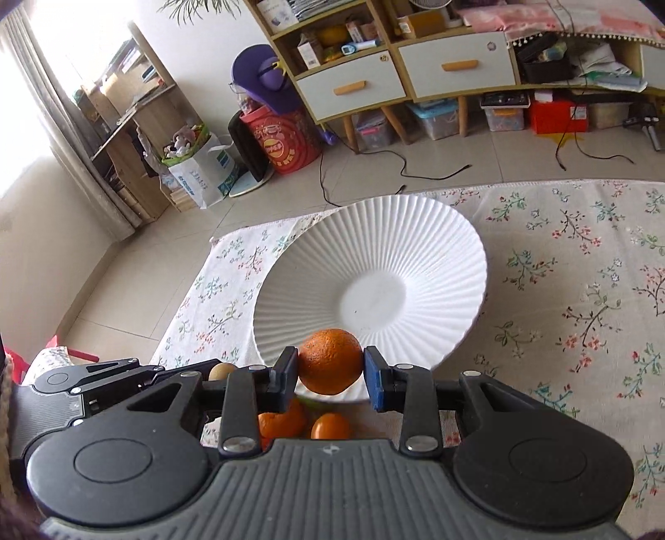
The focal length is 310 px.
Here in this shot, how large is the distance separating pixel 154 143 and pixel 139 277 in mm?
722

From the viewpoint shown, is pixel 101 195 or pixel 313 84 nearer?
pixel 313 84

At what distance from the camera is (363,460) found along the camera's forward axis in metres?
0.052

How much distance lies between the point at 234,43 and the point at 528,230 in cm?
141.0

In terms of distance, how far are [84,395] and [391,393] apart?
0.173 m

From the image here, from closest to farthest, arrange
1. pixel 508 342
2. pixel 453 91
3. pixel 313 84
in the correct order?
pixel 508 342, pixel 453 91, pixel 313 84

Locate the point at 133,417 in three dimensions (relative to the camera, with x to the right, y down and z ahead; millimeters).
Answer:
(-46, 32, 57)

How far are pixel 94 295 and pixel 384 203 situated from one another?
2.165 metres

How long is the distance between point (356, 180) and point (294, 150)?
1.206 ft

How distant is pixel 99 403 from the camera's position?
140mm

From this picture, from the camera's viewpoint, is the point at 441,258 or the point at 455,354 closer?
the point at 455,354

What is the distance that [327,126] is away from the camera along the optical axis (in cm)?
112.9

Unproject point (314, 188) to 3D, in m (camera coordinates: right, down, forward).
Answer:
(-0.060, -0.354, 1.136)

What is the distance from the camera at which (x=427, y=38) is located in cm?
68.1

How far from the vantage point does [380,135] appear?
1.067 m

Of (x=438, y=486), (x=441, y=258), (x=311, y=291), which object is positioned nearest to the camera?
(x=438, y=486)

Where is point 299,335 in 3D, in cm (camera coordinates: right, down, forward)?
(-2.6, 4.5, 26.1)

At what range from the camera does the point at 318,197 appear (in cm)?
107.8

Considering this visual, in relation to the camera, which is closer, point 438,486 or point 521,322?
point 438,486

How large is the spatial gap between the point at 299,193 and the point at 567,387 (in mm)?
1128

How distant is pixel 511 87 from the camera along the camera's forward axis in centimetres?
71.1

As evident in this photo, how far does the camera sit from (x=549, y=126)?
0.750 m

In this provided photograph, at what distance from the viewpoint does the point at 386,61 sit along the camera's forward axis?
78.8cm
